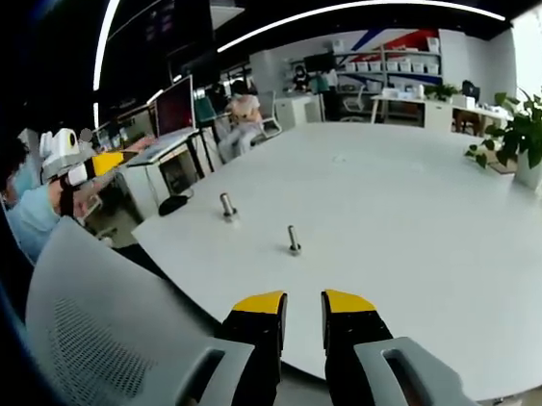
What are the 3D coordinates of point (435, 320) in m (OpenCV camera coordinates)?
(0.207, 0.158, 0.165)

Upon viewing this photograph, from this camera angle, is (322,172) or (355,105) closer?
(322,172)

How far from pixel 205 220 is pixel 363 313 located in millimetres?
483

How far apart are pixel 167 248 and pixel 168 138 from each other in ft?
1.90

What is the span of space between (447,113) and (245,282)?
301.6 centimetres

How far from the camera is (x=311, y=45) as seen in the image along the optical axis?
180.38 inches

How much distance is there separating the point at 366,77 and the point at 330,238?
5472 millimetres

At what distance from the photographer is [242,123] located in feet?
7.71

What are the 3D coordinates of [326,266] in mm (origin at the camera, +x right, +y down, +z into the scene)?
(87, 103, 305)

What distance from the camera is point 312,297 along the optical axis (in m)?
0.27

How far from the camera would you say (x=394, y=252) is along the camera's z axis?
286 millimetres

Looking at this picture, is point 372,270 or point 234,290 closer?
point 372,270

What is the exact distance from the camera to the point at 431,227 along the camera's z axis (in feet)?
0.98

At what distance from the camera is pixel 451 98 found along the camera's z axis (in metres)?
1.75

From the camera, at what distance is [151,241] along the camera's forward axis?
48.6 cm

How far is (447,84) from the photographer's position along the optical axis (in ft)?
8.92

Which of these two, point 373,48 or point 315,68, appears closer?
point 315,68

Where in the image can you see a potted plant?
(533, 131)
